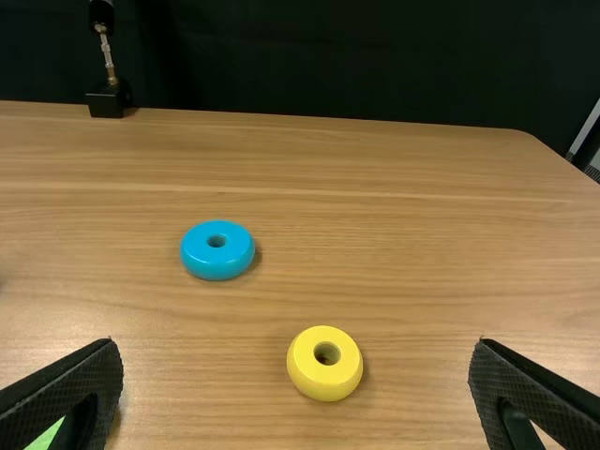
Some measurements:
Prompt: What is the depth value of the spot at (347, 202), in cm?
Response: 40.9

Prompt: the spot at (430, 321) vs the spot at (367, 83), which is further away
Response: spot at (367, 83)

Prompt: what is distance between the spot at (277, 176) and the spot at (300, 288)
(in cm)
Response: 18.1

Prompt: Which sits closer to the camera, the spot at (277, 176) or the spot at (300, 288), in this frame?
Response: spot at (300, 288)

Prompt: Distance of the spot at (442, 156) from the lens, in cm?
Response: 52.5

Prompt: How distant is the spot at (347, 202) from the spot at (367, 83), in cm?
Response: 36.6

Prompt: Depth of the spot at (409, 325) from the viewer, in cm?
Response: 28.0

